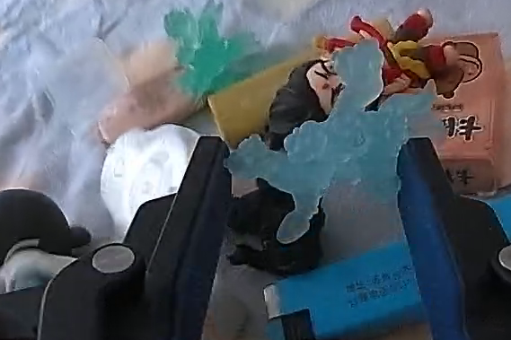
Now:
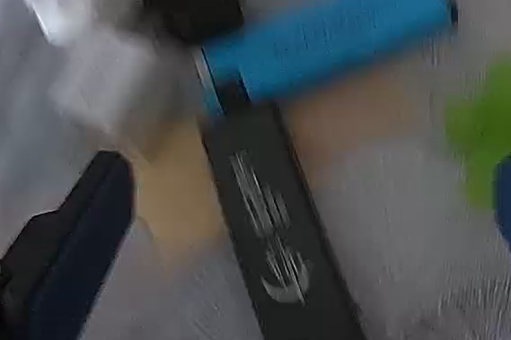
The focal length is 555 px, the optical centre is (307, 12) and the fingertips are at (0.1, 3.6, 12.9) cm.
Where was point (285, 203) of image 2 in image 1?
out of view
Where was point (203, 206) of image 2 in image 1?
out of view
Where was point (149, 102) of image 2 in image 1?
[212, 330]
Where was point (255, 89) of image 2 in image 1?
[323, 329]
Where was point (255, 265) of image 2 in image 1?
out of view
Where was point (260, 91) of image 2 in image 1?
[329, 331]
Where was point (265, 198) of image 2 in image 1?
out of view
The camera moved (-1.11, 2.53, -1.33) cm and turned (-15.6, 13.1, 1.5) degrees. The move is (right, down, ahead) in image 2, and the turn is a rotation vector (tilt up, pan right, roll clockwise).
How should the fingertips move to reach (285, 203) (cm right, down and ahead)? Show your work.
Same point in image 1: out of view, so can't triangulate
Depth ≈ 14.0 cm
Right of the camera ≈ -0.6 cm
Down from the camera ≈ 5.0 cm
From the fingertips = (right, down, depth) - fingertips = (-0.6, 5.0, 14.0) - (0.1, 3.6, 12.9) = (-0.7, 1.4, 1.1) cm
Between the fingers? maybe
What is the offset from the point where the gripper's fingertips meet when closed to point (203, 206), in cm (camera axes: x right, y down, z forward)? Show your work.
Same point in image 1: out of view, so can't triangulate
Depth ≈ 15.4 cm
Right of the camera ≈ -3.1 cm
Down from the camera ≈ 5.7 cm
From the fingertips = (right, down, depth) - fingertips = (-3.1, 5.7, 15.4) - (0.1, 3.6, 12.9) = (-3.2, 2.1, 2.5) cm
Between the fingers? no
